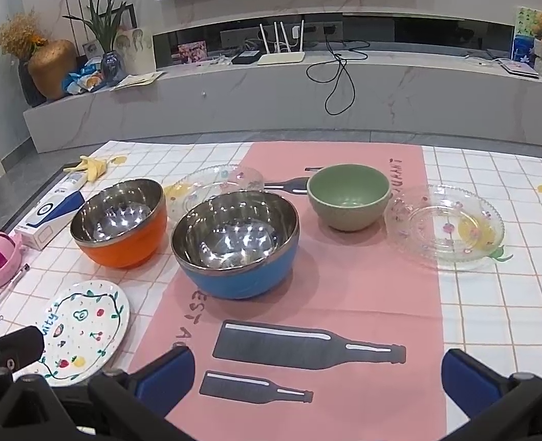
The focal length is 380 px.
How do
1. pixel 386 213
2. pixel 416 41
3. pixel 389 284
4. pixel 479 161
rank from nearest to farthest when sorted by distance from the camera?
pixel 389 284 < pixel 386 213 < pixel 479 161 < pixel 416 41

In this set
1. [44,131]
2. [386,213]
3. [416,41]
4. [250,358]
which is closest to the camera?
[250,358]

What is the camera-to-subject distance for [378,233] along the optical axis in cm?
43.8

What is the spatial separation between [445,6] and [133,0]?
4.912ft

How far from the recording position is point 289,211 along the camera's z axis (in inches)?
14.89

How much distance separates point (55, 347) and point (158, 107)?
61.94 inches

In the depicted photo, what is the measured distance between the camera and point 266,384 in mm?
305

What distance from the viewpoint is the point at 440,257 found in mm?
389

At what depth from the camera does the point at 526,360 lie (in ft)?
0.89

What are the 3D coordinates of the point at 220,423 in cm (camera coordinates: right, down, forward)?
(-4.5, 16.3, 28.0)

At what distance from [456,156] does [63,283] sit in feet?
2.01

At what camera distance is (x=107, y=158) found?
75.0cm

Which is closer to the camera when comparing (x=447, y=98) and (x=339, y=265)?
(x=339, y=265)

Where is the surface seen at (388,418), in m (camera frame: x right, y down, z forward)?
(0.089, 0.153, 0.260)

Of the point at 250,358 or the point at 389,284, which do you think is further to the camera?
the point at 389,284

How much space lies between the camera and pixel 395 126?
152.0cm

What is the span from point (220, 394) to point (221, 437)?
0.133 ft

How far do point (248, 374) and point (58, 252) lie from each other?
37.1 centimetres

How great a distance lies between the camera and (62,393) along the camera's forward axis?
82mm

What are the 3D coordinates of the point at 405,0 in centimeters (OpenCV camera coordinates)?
(54.6, -98.0, 140.3)

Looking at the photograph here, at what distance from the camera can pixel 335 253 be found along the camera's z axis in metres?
0.42

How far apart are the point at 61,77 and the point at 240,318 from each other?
6.912 feet

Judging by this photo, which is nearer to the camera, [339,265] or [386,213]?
[339,265]
